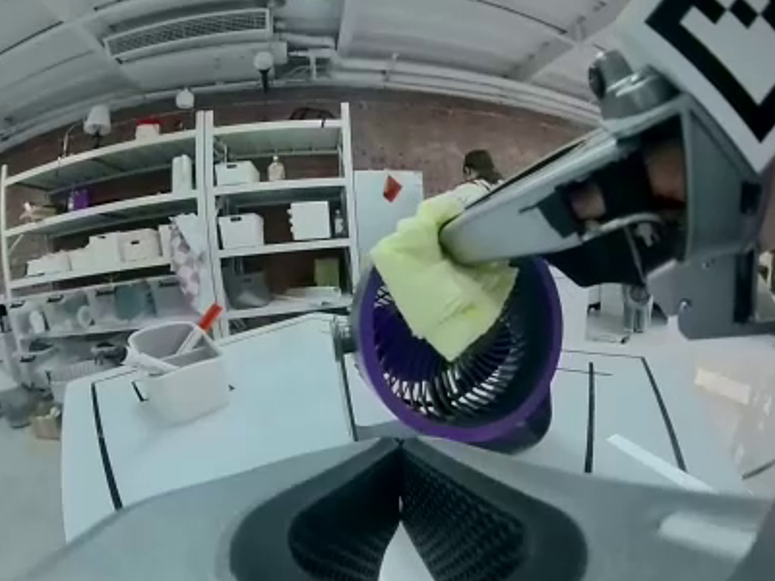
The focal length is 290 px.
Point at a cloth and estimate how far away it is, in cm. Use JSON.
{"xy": [448, 303], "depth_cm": 16.3}
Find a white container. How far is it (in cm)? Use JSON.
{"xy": [237, 231], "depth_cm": 178.9}
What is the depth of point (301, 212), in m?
1.90
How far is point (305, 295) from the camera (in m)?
2.15
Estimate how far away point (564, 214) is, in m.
0.11
